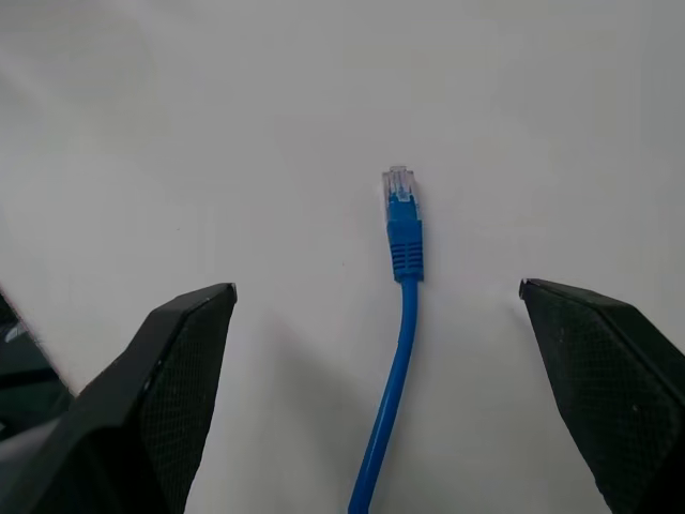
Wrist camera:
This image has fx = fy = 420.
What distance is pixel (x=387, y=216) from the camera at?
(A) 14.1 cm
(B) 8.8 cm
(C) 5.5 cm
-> (A) 14.1 cm
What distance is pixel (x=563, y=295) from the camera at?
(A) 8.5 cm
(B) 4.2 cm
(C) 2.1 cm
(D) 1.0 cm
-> (A) 8.5 cm
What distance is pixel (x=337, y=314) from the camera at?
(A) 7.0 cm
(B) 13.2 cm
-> (B) 13.2 cm
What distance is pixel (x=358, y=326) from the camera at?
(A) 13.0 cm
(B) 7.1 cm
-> (A) 13.0 cm
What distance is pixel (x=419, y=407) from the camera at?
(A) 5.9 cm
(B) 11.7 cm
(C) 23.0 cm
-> (B) 11.7 cm
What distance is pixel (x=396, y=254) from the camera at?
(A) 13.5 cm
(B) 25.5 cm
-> (A) 13.5 cm
